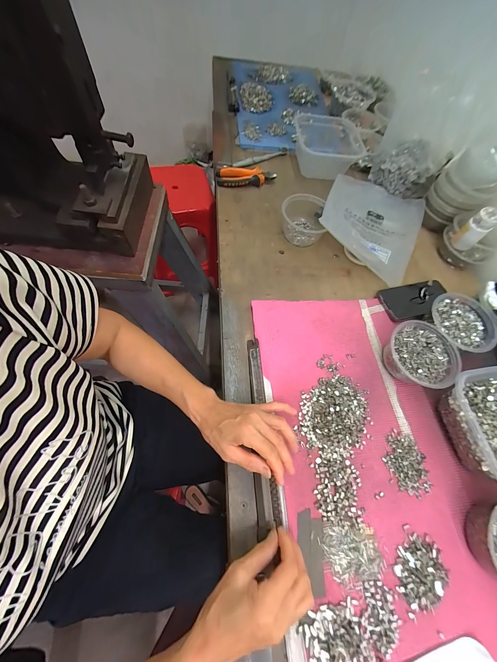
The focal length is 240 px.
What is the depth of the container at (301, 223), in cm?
53.8
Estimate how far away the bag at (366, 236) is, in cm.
55.4
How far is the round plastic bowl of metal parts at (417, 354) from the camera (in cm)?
41.6
